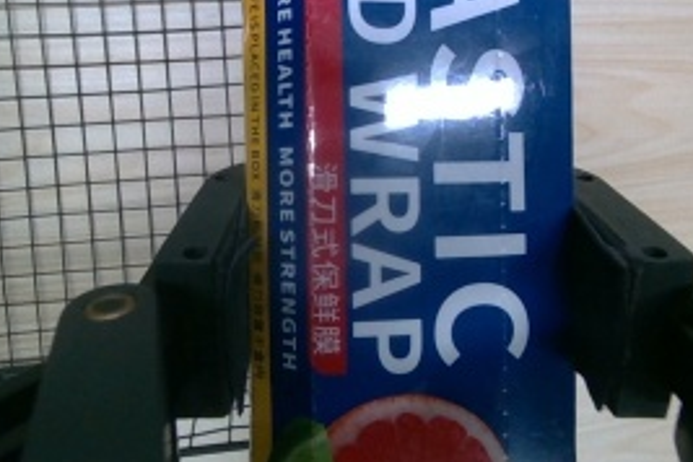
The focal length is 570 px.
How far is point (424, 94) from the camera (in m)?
0.081
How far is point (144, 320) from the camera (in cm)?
6.5
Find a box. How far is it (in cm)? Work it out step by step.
Position in the image: (408, 76)
Opposite edges: (247, 170), (569, 164)
Apparent size = √((569 - 247)² + (170 - 164)²) = 322 px
True size ≈ 4.8 cm
Distance = focal length × true size / apparent size = 570 × 4.8 / 322 = 8.5 cm
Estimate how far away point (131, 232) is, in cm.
25.5
